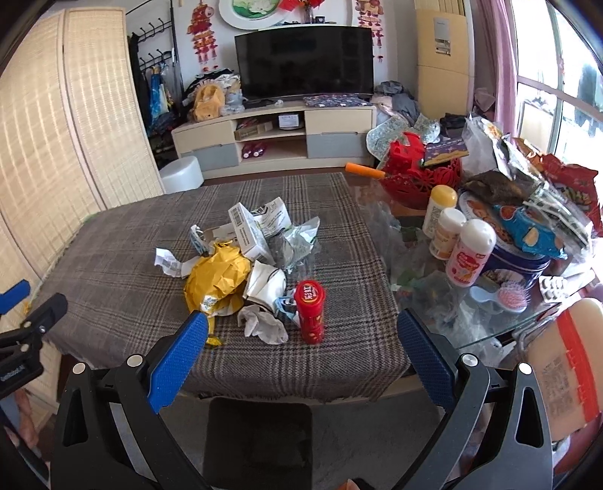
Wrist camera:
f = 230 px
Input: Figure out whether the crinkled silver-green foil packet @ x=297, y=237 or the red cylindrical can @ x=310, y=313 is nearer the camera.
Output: the red cylindrical can
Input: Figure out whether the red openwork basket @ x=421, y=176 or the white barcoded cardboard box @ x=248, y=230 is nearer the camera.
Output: the white barcoded cardboard box
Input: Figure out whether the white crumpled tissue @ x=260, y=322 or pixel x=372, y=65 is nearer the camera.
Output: the white crumpled tissue @ x=260, y=322
